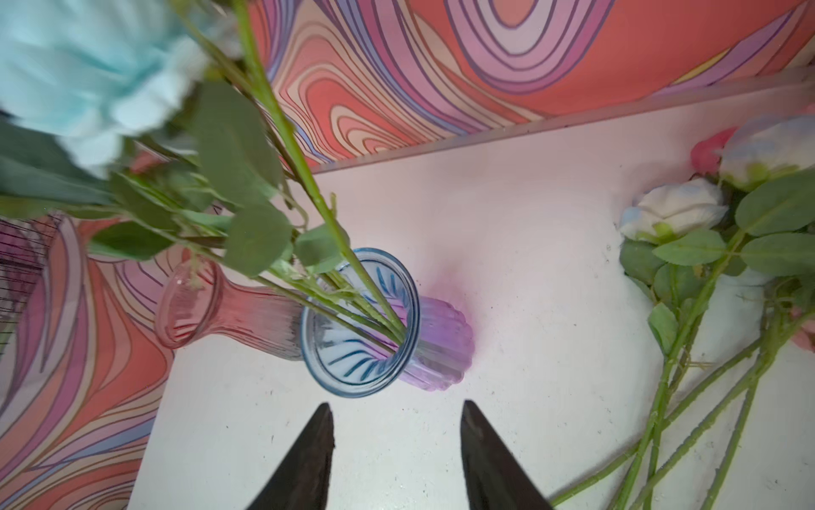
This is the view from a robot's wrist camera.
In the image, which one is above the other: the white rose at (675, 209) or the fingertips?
The white rose at (675, 209)
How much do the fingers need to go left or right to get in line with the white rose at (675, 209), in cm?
28.8 centimeters right
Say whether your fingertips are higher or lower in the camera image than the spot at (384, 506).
Higher
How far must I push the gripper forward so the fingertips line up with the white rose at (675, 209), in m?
Approx. 0.208 meters
